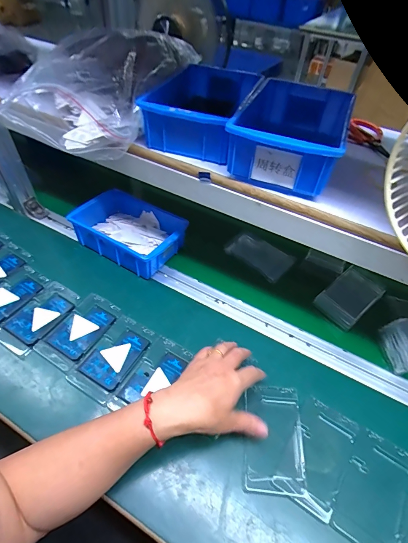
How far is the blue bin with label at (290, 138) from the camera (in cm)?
41.5
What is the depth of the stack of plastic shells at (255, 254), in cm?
63.4
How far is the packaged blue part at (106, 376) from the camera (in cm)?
46.8
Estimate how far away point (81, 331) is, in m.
0.482
